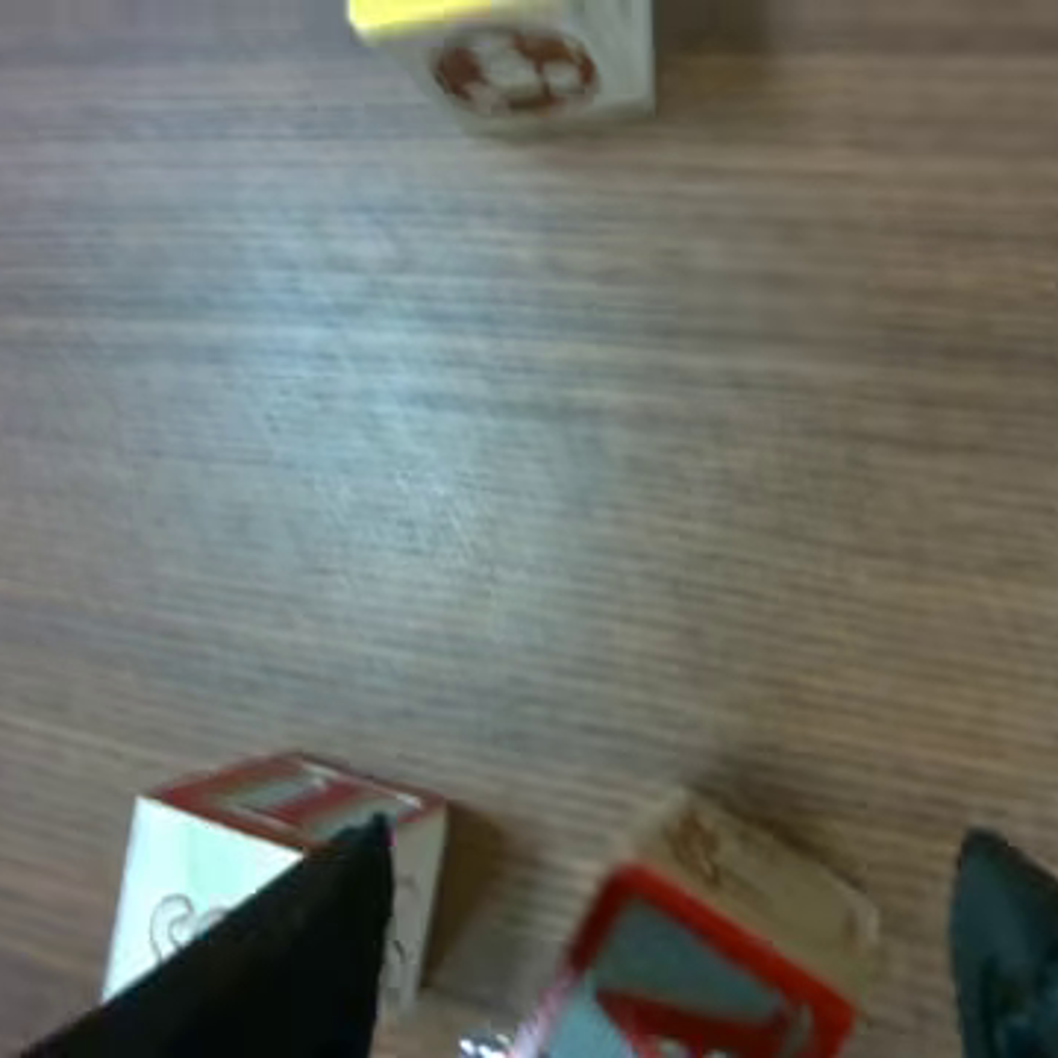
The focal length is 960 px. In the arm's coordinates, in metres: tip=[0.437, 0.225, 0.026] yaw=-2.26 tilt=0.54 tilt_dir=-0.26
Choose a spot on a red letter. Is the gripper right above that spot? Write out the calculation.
Red letter: pixel (695, 971)
Where the gripper would land: (699, 836)
Gap right in the picture ≈ 0.002 m
Gap up in the picture ≈ -0.012 m
Picture right, in the arm's axes = (cos(yaw), sin(yaw)) = (cos(-2.26), sin(-2.26)) = (-0.636, -0.772)
Picture up, in the arm's axes = (-sin(yaw), cos(yaw)) = (0.772, -0.636)
Move = gap right · picture right + gap up · picture up = 0.002 · (-0.636, -0.772) + (-0.012) · (0.772, -0.636) = (-0.011, 0.006) m
New position = tip + move = (0.437, 0.225) + (-0.011, 0.006) = (0.426, 0.231) m
Distance to move = √((-0.011)² + 0.006²) = 0.013 m
Lined up (within 0.02 m)? 0.013 < 0.02, so yes
